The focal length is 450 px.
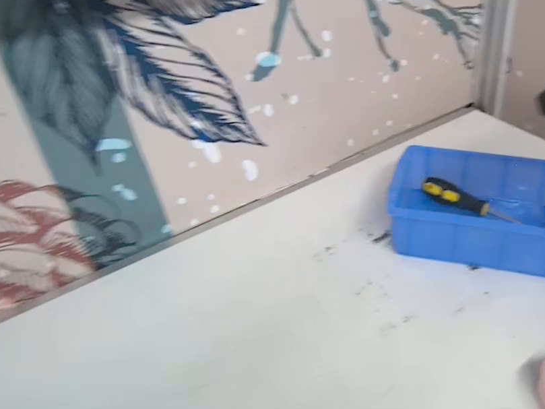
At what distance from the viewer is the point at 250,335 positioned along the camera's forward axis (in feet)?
1.413

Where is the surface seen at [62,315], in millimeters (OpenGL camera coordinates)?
(-190, -98, -492)

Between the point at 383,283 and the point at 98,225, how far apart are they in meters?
0.318

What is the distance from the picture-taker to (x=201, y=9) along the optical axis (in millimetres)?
514

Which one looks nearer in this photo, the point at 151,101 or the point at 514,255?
the point at 514,255

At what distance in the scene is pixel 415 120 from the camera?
729 millimetres

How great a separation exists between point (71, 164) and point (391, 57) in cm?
43.0

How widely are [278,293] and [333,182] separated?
0.192 m

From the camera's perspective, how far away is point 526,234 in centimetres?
39.3

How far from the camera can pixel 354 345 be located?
40.0cm

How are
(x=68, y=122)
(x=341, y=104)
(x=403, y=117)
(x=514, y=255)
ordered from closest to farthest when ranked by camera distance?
(x=514, y=255)
(x=68, y=122)
(x=341, y=104)
(x=403, y=117)

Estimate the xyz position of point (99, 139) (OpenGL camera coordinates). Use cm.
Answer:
(-17.0, 6.4, -52.3)

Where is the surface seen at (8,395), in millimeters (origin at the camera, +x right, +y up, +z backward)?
(-204, -144, -430)

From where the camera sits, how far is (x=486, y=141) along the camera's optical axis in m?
0.637

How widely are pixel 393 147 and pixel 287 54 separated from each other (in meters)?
0.200

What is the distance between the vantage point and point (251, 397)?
15.02 inches

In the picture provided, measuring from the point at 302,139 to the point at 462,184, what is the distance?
0.753 ft

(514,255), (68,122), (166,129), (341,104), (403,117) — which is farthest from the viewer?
(403,117)

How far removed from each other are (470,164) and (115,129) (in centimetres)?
39.6

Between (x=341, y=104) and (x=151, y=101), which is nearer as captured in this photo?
(x=151, y=101)

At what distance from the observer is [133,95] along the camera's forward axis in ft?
1.706

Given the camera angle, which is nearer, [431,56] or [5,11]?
[5,11]

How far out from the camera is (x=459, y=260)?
44.8 centimetres
